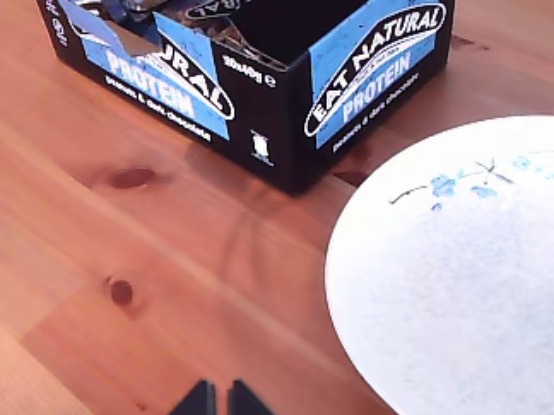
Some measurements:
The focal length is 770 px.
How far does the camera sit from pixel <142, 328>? Roughly 38.4 cm
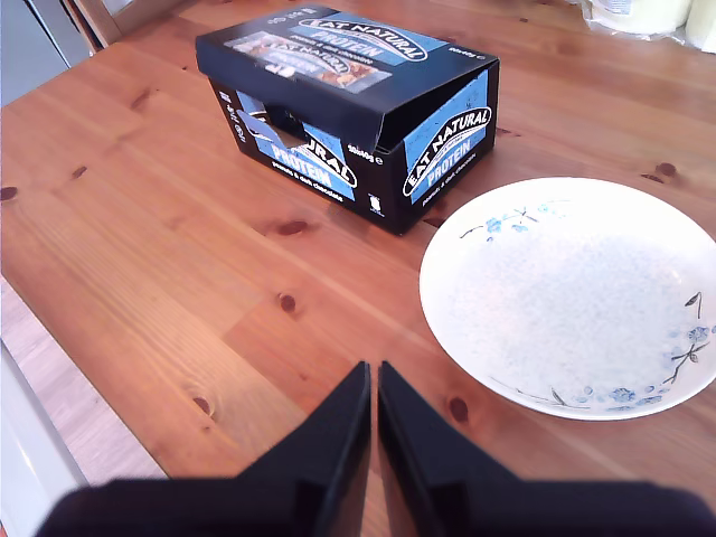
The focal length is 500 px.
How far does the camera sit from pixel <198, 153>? Roughly 55.9 cm
